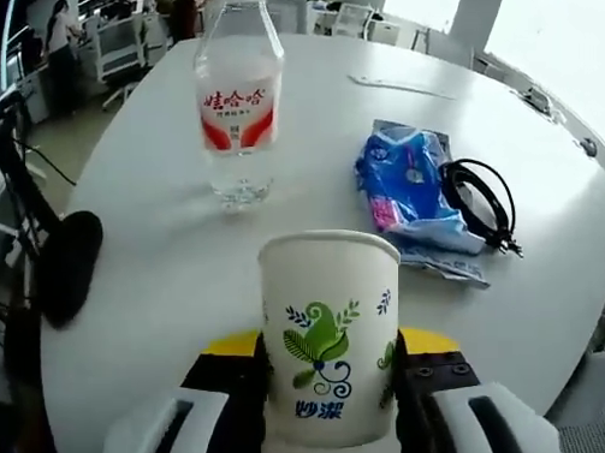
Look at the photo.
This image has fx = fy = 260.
Could you work out the distance between the blue snack packet located at (x=405, y=180) and the white paper cup located at (x=327, y=332)? [mm] Tell me briefly.
Roughly 185 mm in a straight line.
I want to know how far the white paper cup located at (x=327, y=332) is from the camera. [mm] Tell me briefly.
It's 79 mm away.
Which of these is closer to the viewer: point (x=260, y=59) or the round white table located at (x=155, y=212)? Tell me briefly.
point (x=260, y=59)
How far off is the blue snack packet located at (x=405, y=180) from whoever took this picture? [mm] Tell me briefly.
Somewhere near 222 mm.
Along the viewing direction, how far away is point (x=206, y=179)? [mm] Tell me briefly.
Estimated at 224 mm.
I want to know how far point (x=114, y=183) is from the camera. [mm] Tell me briefly.
Roughly 214 mm from the viewpoint.
Is point (x=298, y=415) at a shallower depth than point (x=373, y=136)? True or false?
true
